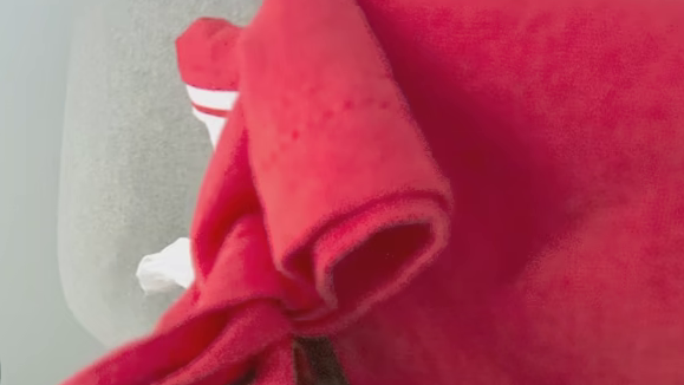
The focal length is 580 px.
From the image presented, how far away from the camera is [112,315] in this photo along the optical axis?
40.3cm

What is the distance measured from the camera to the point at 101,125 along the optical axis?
47.5 centimetres

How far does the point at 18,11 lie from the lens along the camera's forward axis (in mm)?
990

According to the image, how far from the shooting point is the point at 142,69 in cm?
40.3

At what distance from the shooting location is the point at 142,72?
40.2 centimetres

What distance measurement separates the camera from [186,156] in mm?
325

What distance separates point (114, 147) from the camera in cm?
44.1

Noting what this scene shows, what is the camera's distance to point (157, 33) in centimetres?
38.7

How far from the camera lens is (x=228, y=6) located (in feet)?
1.006
